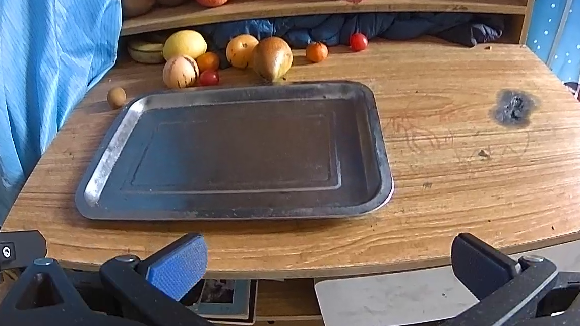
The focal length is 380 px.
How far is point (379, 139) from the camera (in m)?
0.36
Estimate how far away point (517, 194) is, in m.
0.32
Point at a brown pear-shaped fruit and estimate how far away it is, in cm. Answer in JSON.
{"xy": [273, 58], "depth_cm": 44.4}
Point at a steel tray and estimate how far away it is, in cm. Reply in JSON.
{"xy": [95, 189], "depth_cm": 32.8}
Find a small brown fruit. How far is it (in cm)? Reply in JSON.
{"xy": [117, 96], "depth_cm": 43.8}
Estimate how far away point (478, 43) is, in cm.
54.8
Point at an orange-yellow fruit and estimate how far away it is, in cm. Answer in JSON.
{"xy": [241, 50], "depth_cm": 48.2}
